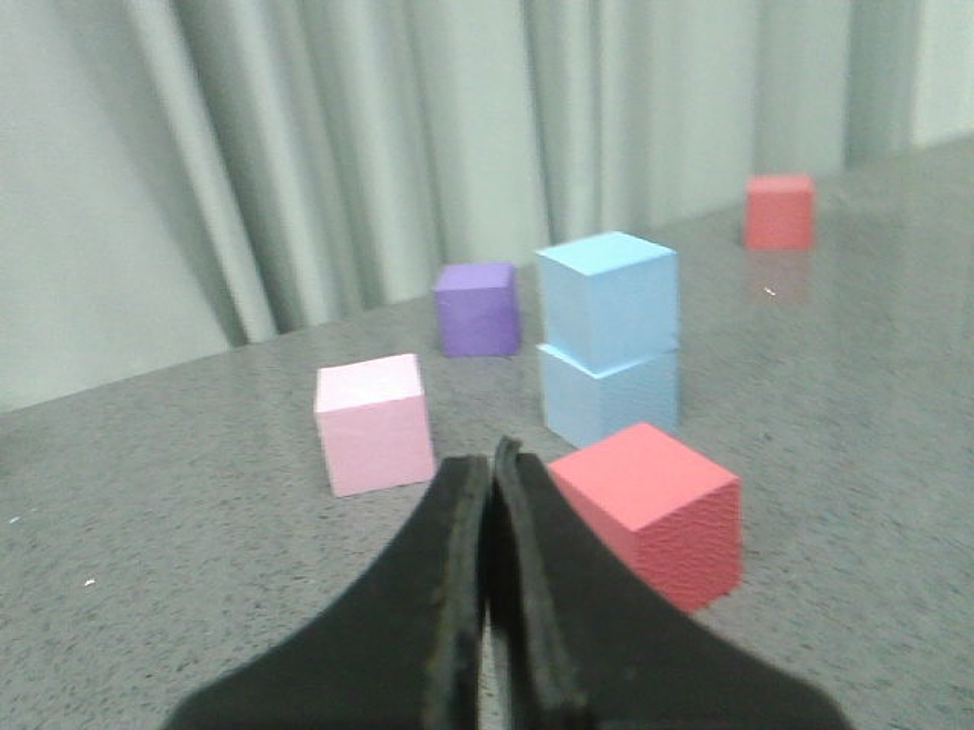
**Which of the pebbled blue block located at (611,285) or the pink cube located at (370,403) would a right-to-left scan of the image pass over first?**
the pebbled blue block

**If I exchange the positions of the pebbled blue block located at (611,285) and the pink cube located at (370,403), which way does the pebbled blue block located at (611,285) travel in this photo, right or left?**
left

